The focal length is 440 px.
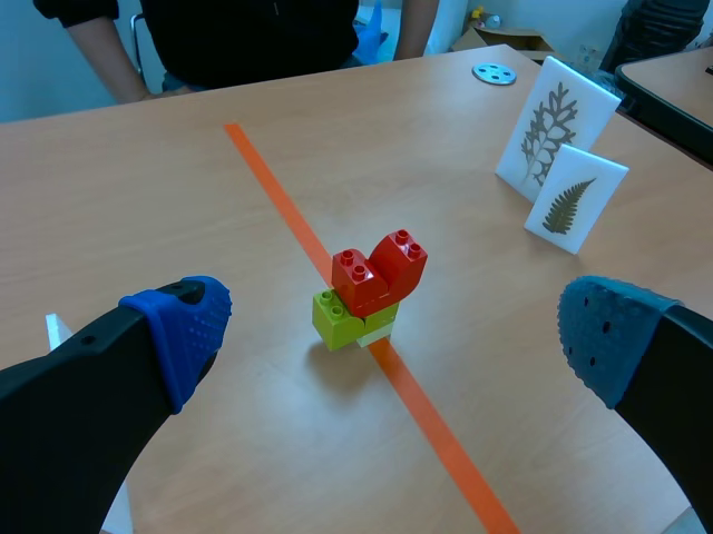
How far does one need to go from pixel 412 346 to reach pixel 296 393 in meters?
0.108

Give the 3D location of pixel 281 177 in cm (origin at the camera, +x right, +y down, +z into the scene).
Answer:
(-9.2, -11.5, 50.9)

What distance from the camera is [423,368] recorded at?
371mm

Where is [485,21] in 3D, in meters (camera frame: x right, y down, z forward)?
(0.576, -1.180, 2.006)

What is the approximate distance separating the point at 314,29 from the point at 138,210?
57.1 cm

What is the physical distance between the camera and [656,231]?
0.525 meters

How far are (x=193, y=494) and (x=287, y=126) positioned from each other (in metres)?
0.447

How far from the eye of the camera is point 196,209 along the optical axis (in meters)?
0.461

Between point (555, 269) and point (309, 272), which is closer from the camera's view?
point (309, 272)

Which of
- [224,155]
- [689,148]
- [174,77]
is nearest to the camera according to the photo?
[224,155]

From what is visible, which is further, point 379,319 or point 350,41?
point 350,41

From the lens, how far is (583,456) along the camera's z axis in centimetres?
33.7

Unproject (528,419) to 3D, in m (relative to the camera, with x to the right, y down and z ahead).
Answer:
(0.136, 0.116, 0.352)

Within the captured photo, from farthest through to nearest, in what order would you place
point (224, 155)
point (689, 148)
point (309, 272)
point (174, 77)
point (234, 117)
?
point (174, 77), point (689, 148), point (234, 117), point (224, 155), point (309, 272)

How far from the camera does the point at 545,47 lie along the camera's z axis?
1.965 metres

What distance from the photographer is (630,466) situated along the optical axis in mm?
336

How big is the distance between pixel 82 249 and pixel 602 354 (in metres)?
0.448

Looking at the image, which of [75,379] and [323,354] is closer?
[75,379]

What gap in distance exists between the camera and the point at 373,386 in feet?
1.166

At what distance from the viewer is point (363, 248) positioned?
17.80 inches

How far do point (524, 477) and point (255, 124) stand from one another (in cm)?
50.1

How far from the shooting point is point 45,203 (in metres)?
0.444

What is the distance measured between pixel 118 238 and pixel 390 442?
0.320m
